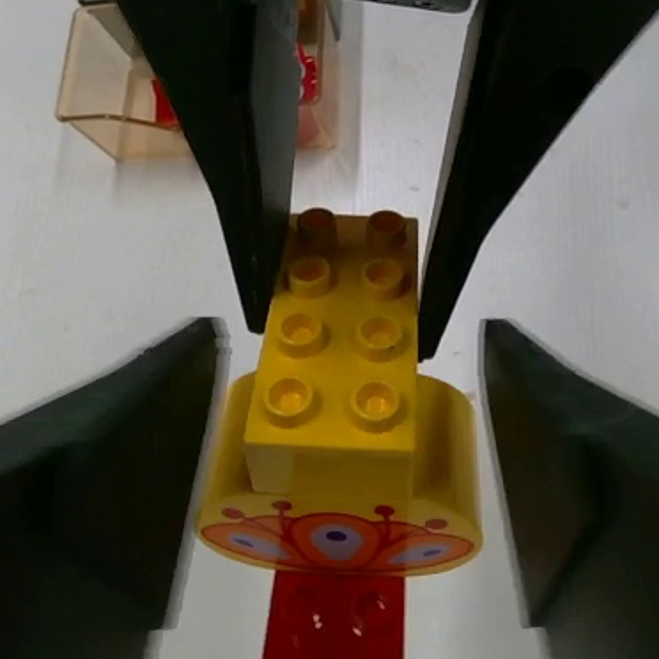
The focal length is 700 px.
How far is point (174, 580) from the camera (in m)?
0.123
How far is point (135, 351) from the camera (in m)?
0.416
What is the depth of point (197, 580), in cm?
37.0
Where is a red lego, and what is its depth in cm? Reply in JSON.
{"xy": [330, 620], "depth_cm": 15.4}
